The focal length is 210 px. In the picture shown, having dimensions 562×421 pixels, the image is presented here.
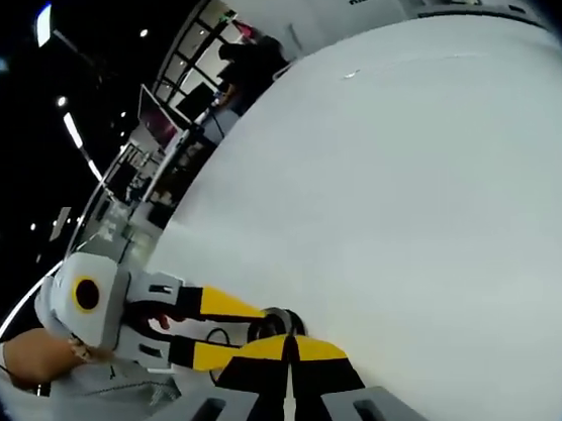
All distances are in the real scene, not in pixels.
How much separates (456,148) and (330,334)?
175 millimetres

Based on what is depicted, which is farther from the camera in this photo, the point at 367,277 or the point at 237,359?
the point at 367,277

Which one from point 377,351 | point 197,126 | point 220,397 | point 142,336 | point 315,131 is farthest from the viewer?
point 197,126

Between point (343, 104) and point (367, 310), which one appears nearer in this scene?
point (367, 310)

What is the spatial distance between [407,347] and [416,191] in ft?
0.355

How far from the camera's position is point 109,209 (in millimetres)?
3981

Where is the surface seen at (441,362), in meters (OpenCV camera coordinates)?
(0.082, 0.076, 0.065)

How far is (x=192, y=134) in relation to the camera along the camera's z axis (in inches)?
25.63

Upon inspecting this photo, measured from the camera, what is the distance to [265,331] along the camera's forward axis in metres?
0.130

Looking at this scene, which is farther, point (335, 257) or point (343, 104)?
point (343, 104)

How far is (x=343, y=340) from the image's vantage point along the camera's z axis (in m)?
0.110

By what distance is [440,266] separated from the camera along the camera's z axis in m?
0.097

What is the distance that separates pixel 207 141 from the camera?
2.553 ft

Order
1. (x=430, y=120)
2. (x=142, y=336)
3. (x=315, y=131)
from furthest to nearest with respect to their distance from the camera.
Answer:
(x=315, y=131) → (x=430, y=120) → (x=142, y=336)

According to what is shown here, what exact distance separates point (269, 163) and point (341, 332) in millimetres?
258

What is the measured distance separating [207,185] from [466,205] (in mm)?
481

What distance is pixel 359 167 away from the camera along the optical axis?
190 millimetres

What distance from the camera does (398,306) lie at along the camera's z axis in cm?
10.1

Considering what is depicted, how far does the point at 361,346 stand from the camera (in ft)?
0.329

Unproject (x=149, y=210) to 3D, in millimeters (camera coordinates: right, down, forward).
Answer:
(-2248, -50, 3156)

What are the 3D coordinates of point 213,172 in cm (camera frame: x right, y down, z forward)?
(-16.6, -9.7, 50.8)

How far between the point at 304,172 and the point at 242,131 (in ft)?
1.318

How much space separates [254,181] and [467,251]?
0.279m
